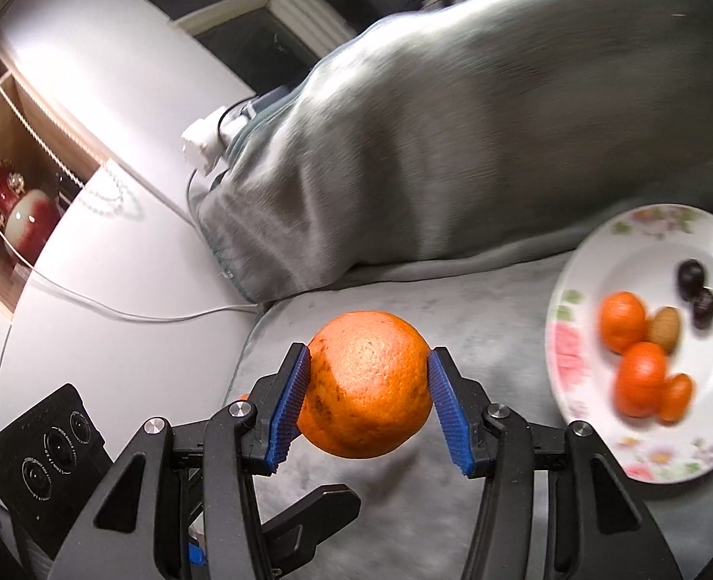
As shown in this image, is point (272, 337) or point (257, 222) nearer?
point (257, 222)

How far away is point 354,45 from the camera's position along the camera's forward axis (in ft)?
0.52

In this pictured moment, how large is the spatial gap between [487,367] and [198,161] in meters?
0.38

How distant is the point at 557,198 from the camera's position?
168mm

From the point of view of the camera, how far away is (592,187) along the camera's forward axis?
0.15 meters

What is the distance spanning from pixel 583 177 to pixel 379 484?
27.1 centimetres

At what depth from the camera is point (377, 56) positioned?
14.2cm

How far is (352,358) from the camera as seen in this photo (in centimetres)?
11.3

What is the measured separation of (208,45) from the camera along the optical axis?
46.9 cm

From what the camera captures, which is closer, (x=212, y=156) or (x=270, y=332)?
(x=212, y=156)

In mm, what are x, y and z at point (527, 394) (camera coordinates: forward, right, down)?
(169, 115, 72)

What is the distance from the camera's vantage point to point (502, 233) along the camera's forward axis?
0.734 ft

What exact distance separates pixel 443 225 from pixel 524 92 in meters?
0.14

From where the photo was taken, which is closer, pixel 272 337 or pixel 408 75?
pixel 408 75

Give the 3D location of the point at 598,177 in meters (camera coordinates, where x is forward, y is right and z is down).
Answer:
(0.138, 0.160, -0.073)

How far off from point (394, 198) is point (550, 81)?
0.16 metres

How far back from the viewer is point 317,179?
228 millimetres

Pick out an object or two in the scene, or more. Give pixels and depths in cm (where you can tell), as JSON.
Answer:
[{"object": "flower-patterned plate", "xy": [581, 282], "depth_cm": 15.6}, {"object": "large orange", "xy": [369, 383], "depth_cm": 10.6}, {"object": "brownish oval fruit", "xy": [666, 329]}]
